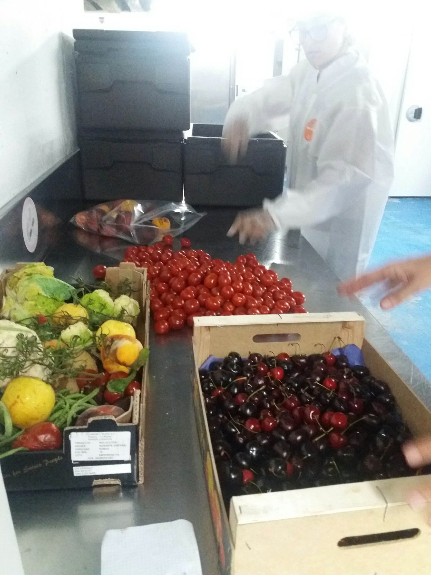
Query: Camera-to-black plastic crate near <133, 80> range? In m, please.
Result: 2.13 meters
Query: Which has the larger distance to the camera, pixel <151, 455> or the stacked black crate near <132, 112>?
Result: The stacked black crate near <132, 112>
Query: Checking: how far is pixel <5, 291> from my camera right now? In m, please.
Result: 1.41 meters
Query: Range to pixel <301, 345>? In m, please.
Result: 1.40 meters
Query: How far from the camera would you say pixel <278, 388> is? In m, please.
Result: 1.30 meters
